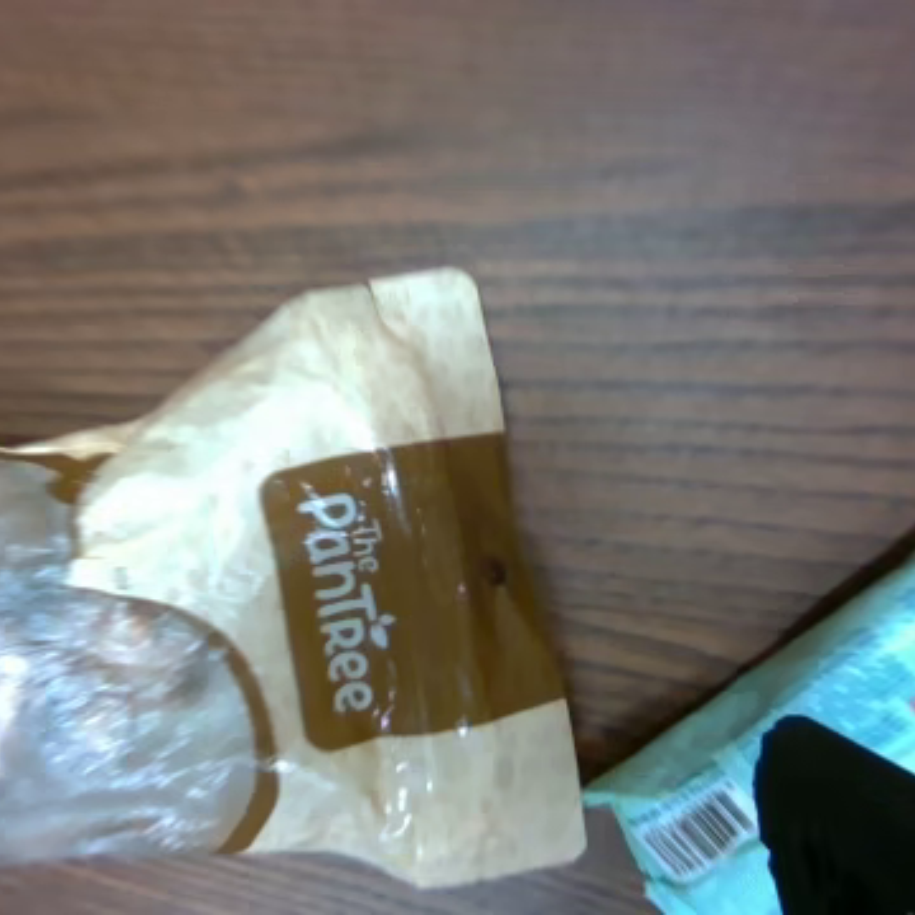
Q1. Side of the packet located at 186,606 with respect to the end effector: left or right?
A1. Left

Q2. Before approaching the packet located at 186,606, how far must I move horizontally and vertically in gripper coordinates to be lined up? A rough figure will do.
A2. Left 4 centimeters / down 5 centimeters

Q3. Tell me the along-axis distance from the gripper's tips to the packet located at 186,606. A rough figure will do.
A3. 10 centimeters

